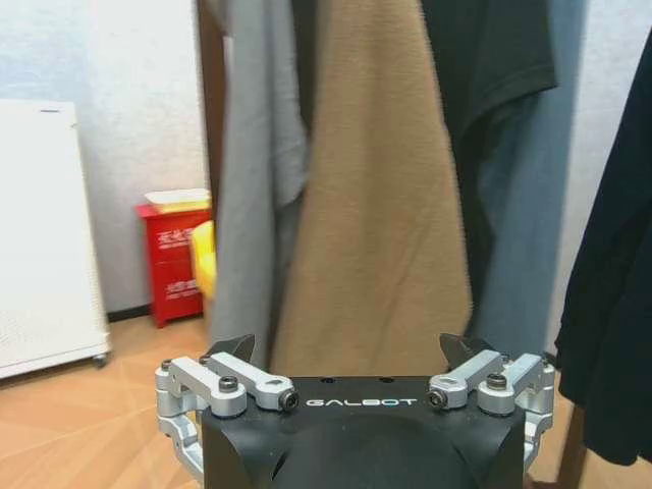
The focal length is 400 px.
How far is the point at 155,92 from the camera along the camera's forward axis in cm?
188.2

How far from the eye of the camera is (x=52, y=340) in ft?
5.026

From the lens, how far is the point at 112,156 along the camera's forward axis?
6.070 feet

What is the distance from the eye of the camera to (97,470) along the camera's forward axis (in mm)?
1112

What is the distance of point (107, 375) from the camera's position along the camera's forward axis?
5.176 feet

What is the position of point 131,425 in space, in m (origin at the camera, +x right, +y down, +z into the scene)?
(-0.626, 0.560, 1.273)

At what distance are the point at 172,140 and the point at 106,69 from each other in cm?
39.8

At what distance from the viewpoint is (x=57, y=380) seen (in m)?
1.533

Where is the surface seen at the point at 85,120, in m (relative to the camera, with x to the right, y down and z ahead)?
(-1.069, -0.572, 1.753)

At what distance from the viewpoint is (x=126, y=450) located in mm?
1173

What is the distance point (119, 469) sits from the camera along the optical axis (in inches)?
43.54

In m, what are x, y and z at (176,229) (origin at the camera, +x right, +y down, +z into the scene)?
(-0.703, -0.096, 1.867)

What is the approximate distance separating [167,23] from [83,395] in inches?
64.27

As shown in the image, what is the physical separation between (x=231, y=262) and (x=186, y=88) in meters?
1.953

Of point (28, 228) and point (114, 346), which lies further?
point (114, 346)

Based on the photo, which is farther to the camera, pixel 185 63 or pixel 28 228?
pixel 185 63

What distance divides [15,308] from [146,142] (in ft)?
2.997

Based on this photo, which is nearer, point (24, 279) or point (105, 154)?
point (24, 279)

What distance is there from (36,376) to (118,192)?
856mm

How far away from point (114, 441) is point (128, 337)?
0.724 meters

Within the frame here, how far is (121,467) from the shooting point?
1.114 metres
